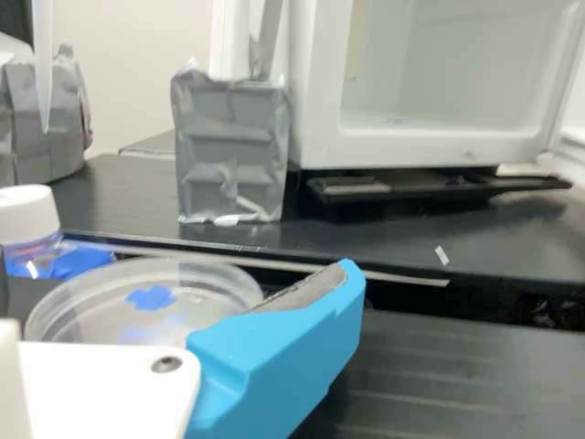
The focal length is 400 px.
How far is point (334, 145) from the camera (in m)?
0.367
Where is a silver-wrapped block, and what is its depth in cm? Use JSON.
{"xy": [233, 151], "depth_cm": 32.2}
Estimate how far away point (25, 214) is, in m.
0.237
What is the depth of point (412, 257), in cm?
29.6
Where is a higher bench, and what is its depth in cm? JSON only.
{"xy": [366, 237], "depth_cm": 32.7}
